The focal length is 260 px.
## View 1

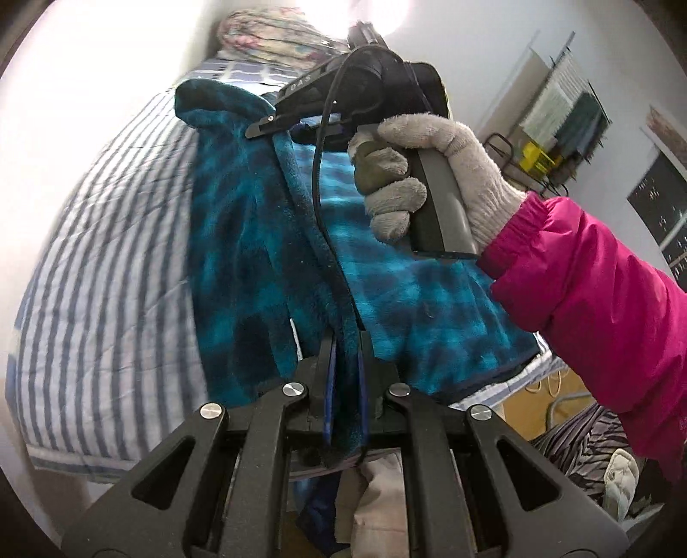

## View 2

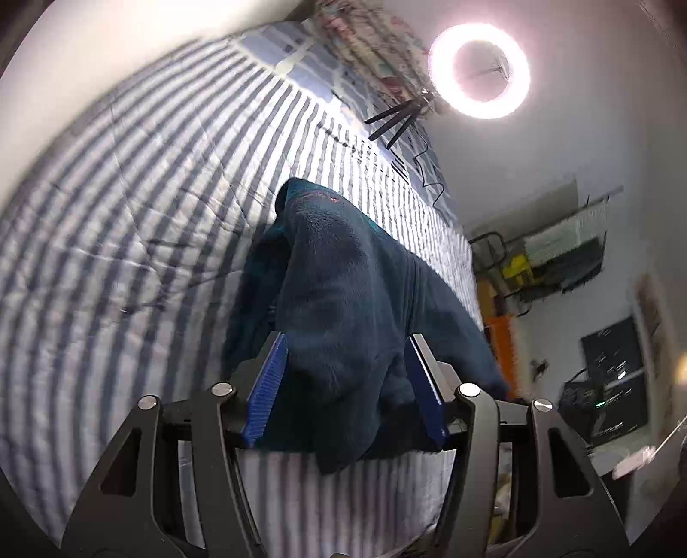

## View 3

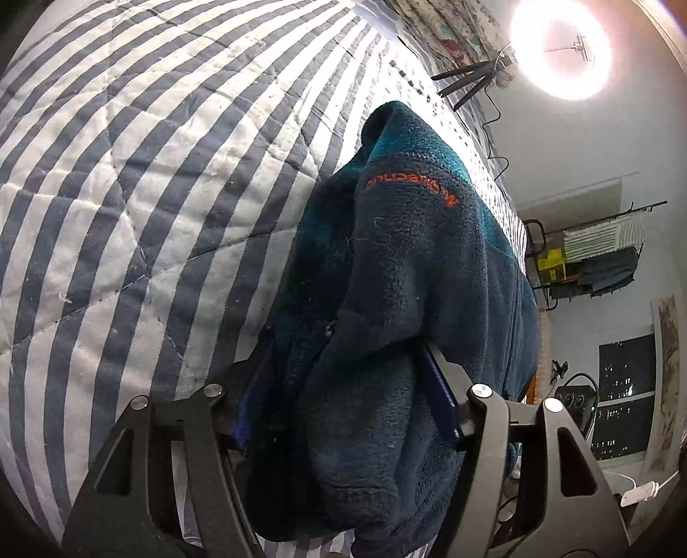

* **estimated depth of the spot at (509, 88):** 41.7 inches
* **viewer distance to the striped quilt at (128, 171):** 3.1 inches
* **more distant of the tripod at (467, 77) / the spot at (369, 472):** the tripod at (467, 77)
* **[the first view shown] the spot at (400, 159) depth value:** 6.7 inches
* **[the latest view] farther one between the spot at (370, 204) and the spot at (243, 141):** the spot at (243, 141)
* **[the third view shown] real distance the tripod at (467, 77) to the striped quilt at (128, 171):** 24.7 inches
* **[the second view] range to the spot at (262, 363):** 3.4 inches
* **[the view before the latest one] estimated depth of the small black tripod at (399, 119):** 23.0 inches
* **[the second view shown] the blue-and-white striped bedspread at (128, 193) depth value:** 6.2 inches
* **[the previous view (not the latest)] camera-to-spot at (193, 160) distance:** 8.4 inches
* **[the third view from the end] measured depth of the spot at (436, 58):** 54.4 inches
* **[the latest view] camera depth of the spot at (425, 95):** 14.1 inches
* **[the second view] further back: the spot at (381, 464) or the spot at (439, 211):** the spot at (439, 211)
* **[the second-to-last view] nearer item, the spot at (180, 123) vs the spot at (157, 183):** the spot at (157, 183)
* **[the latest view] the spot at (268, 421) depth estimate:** 3.5 inches
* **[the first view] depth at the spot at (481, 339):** 11.1 inches
